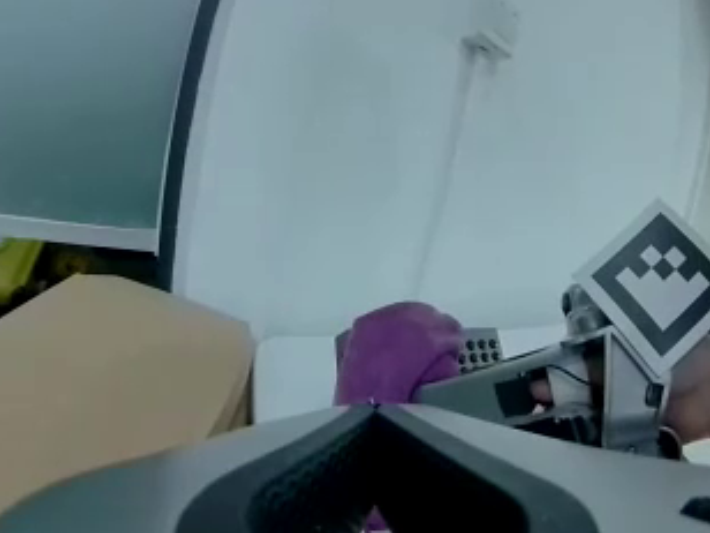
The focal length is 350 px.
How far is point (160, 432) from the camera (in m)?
0.185
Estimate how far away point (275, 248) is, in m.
0.407
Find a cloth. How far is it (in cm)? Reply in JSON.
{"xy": [397, 349], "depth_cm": 22.4}
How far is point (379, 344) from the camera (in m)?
0.230
